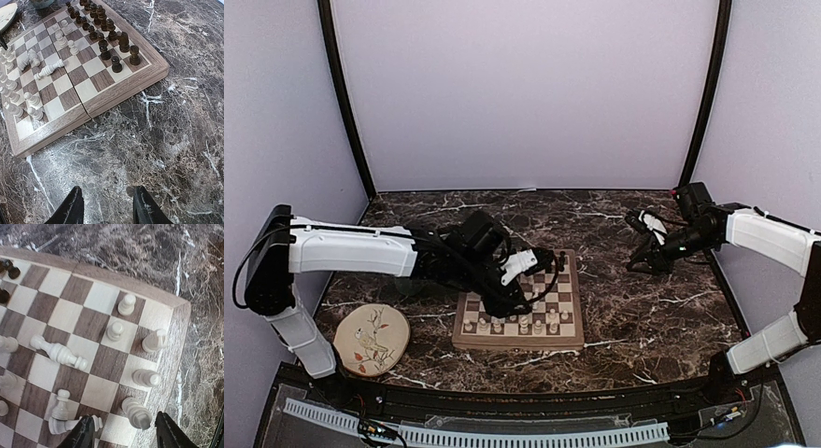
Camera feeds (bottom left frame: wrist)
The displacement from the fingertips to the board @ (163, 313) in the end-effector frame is 0.042 meters to the right, 0.041 meters up and 0.102 meters forward.
